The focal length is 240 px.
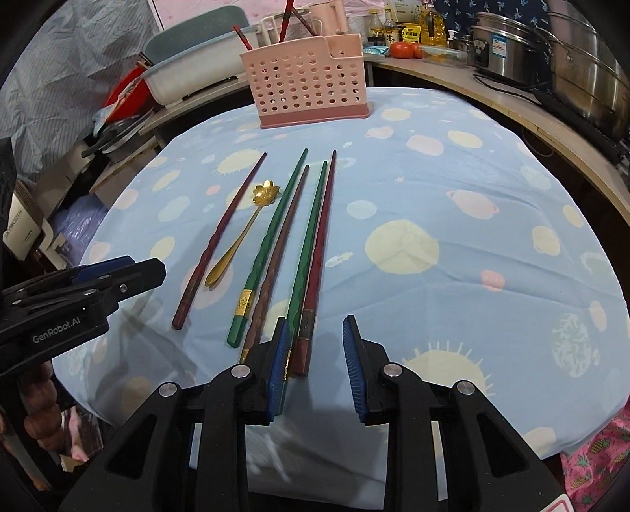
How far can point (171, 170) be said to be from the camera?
1.128 feet

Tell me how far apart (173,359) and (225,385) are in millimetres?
107

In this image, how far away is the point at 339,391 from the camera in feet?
0.391

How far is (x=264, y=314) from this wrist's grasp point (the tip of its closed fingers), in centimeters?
4.4

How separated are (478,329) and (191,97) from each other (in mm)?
937

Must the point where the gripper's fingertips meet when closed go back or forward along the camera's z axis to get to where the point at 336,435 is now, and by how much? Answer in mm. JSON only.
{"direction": "back", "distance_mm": 25}

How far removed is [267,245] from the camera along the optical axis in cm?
19.0

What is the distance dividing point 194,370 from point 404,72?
2.616 feet

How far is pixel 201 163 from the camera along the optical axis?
0.328 meters

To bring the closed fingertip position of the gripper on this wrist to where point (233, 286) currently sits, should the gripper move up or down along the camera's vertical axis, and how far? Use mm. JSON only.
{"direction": "up", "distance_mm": 20}

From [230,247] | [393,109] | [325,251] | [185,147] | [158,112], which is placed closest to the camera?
[325,251]

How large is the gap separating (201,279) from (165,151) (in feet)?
1.446

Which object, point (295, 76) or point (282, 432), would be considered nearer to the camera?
point (282, 432)

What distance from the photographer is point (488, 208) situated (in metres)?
0.180

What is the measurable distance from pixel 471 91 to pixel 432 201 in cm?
41.7

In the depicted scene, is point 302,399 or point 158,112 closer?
point 302,399

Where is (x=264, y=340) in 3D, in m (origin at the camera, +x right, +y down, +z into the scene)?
(-0.033, 0.047, 0.144)

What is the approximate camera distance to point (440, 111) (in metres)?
0.330

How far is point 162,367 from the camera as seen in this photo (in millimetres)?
140

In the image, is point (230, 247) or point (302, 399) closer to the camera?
point (302, 399)

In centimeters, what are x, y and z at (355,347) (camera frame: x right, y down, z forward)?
(1.6, 3.3, 9.4)

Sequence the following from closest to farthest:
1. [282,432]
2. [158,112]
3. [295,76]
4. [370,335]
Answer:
[282,432]
[370,335]
[295,76]
[158,112]

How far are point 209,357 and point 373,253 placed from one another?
133 mm

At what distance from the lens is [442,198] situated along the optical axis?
19.4 cm

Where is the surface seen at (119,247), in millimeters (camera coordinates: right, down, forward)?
(-260, -24, 244)

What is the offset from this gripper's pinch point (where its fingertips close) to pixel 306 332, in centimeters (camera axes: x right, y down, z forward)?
(-0.7, 0.4, 1.1)

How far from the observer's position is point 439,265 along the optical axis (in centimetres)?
15.4
